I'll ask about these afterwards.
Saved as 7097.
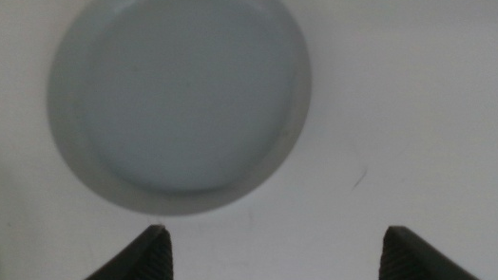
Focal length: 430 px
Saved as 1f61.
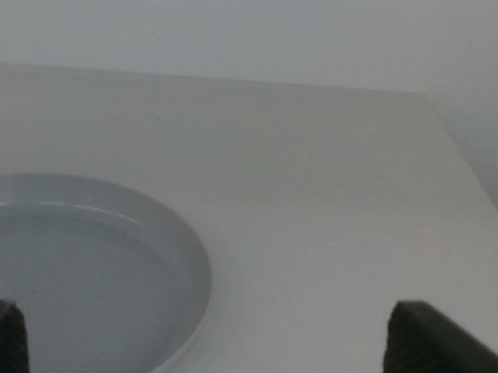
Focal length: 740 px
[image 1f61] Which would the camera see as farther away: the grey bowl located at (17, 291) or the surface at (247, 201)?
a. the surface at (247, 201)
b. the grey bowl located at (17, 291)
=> a.
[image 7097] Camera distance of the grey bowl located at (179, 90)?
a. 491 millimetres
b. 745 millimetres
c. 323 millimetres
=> c.
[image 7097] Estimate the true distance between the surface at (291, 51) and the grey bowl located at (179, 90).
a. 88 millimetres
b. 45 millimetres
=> a.
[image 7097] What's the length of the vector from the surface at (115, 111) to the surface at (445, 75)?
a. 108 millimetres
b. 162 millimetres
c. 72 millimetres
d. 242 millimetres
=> d.
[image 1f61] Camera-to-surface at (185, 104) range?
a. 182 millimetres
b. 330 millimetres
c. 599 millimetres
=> c.
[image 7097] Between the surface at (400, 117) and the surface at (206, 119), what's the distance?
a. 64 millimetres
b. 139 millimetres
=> b.
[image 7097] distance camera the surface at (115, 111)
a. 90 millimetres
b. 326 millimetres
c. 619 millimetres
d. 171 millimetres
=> b.
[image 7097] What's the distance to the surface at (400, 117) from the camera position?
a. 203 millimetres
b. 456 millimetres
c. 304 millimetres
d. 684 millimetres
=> c.
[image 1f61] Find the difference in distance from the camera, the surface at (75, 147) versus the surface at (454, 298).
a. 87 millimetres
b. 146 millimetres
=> a.
